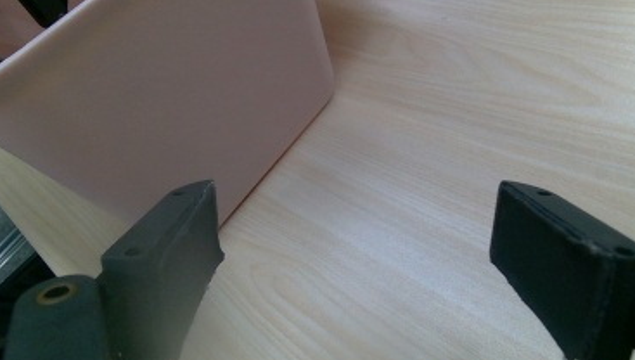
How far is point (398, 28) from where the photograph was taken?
10.65 inches

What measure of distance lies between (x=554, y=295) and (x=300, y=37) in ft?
0.57

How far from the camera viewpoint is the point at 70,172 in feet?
0.48

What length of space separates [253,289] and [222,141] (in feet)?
0.26

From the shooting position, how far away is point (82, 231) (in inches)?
9.90

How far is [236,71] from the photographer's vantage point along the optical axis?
0.597 feet

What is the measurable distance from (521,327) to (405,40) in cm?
19.4

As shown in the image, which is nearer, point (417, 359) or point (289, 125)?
point (417, 359)

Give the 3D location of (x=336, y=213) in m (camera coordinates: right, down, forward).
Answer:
(0.010, 0.018, 0.205)

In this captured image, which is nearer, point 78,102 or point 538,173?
point 78,102

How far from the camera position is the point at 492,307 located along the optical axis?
0.528 feet

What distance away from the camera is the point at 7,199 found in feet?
0.95

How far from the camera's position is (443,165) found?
20.3cm

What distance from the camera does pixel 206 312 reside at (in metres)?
0.20

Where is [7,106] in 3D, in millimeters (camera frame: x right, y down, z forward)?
(-100, -24, 121)

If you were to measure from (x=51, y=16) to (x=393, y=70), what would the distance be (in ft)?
0.67

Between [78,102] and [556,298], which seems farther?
[78,102]

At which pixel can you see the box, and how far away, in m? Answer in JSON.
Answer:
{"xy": [154, 82], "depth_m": 0.153}
